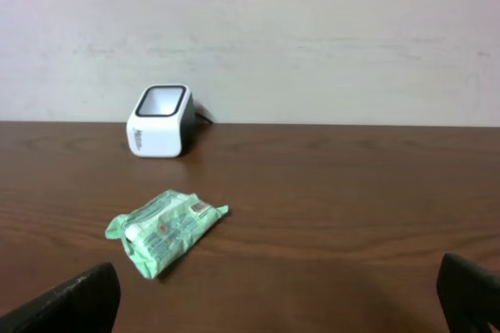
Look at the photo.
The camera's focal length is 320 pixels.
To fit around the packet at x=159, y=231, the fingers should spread 6 centimetres.
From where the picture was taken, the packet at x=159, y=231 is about 31 centimetres away.
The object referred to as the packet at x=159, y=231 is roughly 10 centimetres long.
